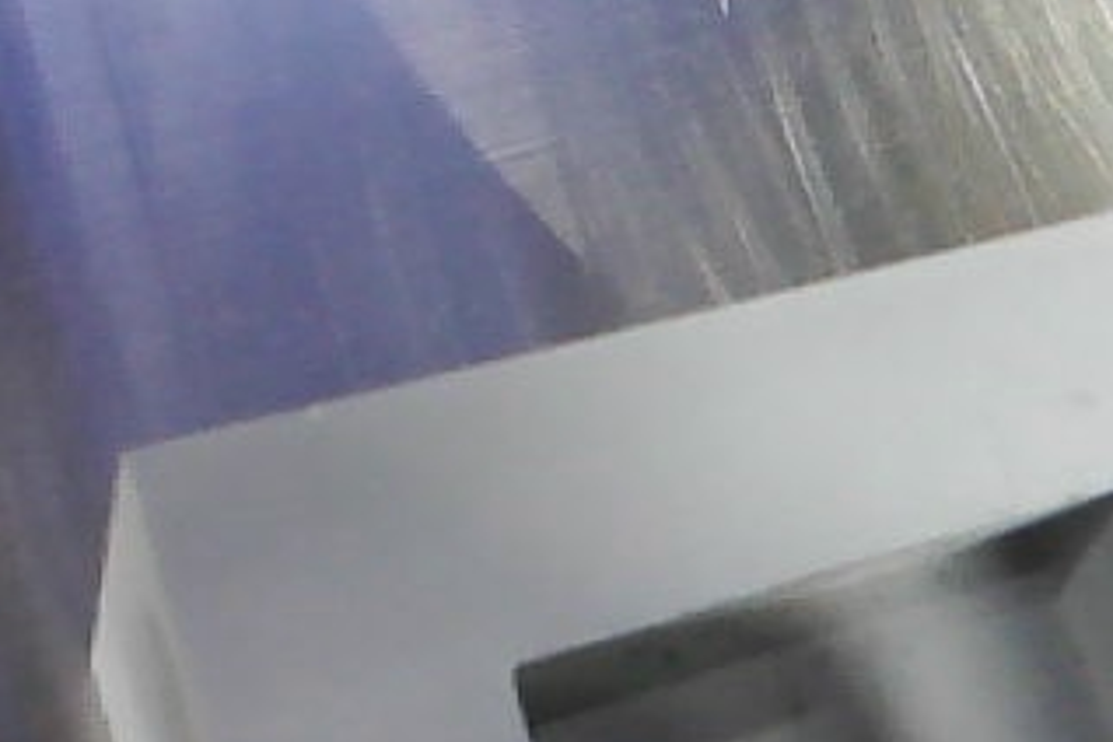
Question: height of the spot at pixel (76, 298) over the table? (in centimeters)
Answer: 0.0

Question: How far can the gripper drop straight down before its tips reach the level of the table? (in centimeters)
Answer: 7.7

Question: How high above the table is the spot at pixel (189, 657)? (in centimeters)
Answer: 7.9

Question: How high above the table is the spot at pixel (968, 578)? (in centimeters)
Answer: 7.3

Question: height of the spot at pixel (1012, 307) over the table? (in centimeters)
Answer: 8.2

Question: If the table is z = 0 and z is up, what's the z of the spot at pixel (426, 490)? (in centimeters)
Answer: 7.9

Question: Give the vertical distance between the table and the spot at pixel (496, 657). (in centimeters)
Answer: 7.9

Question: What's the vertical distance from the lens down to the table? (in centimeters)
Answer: 19.8

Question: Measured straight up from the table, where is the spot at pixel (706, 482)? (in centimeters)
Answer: 7.9

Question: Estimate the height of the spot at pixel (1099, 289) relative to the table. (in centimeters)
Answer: 8.3

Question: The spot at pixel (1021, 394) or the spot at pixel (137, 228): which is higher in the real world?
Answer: spot at pixel (1021, 394)

